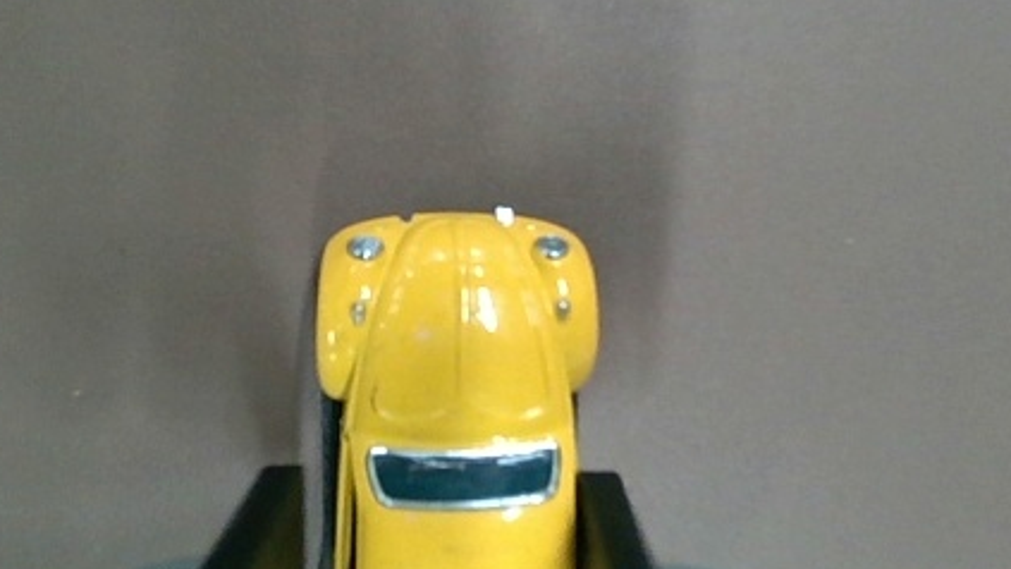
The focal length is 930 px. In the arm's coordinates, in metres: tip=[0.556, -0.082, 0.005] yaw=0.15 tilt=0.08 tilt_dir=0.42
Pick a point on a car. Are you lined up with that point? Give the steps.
Car: pixel (452, 421)
Going straight down, the gripper lands at: (444, 519)
Error right in the picture ≈ 0.001 m
Error up in the picture ≈ 0.028 m
Picture right, in the arm's axes = (cos(yaw), sin(yaw)) = (cos(0.15), sin(0.15)) = (0.989, 0.149)
Picture up, in the arm's axes = (-sin(yaw), cos(yaw)) = (-0.149, 0.989)
Move = error right × picture right + error up × picture up = 0.001 × (0.989, 0.149) + 0.028 × (-0.149, 0.989) = (-0.003, 0.028) m
Target = tip + move = (0.556, -0.082) + (-0.003, 0.028) = (0.553, -0.054) m
Length of the move = √((-0.003)² + 0.028²) = 0.028 m
Lined up (within 0.02 m)? 0.028 ≥ 0.02, so no
